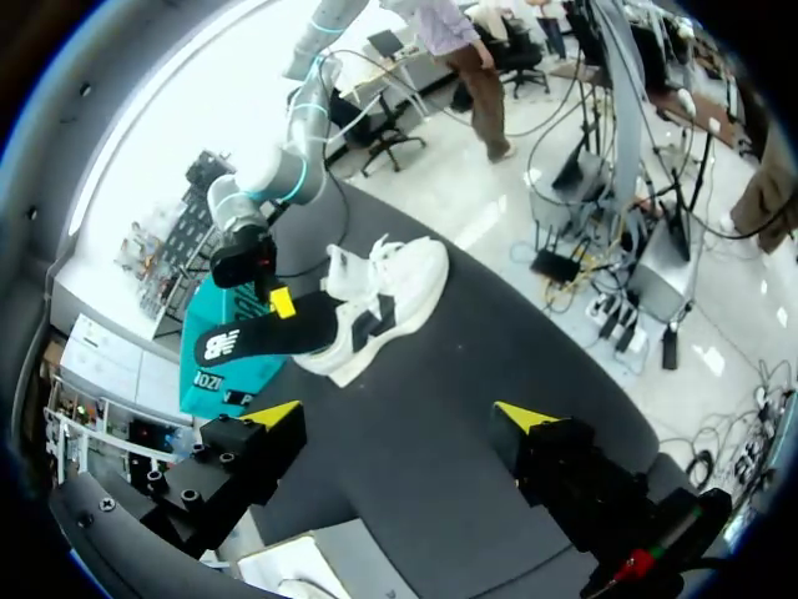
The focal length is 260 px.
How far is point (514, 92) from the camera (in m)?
1.839
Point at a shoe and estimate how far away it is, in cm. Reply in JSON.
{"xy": [389, 292], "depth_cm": 37.3}
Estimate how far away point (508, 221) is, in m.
1.311
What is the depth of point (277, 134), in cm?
231.6
